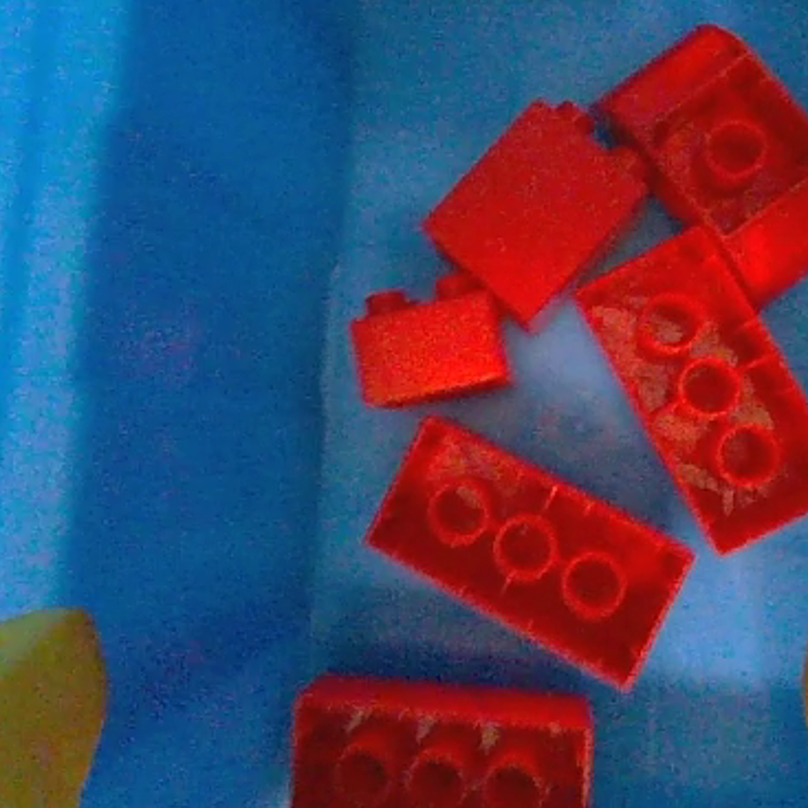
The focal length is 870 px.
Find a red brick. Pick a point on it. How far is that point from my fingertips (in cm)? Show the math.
Where the fingertips would meet: pixel (451, 652), depth ~ 9.3 cm
Red brick: pixel (437, 767), depth ~ 18.2 cm
Ahead = object depth - fingertip depth = 18.2 - 9.3 = 8.9 cm
Right of the fingertips ~ -0.2 cm
Down from the fingertips ~ 5.8 cm
Distance = sqrt(ahead**2 + right**2 + down**2) = sqrt(8.9**2 + (-0.2)**2 + 5.8**2) = 10.6 cm
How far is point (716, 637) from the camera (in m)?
0.20
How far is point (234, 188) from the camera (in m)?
0.15
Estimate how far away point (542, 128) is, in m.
0.19
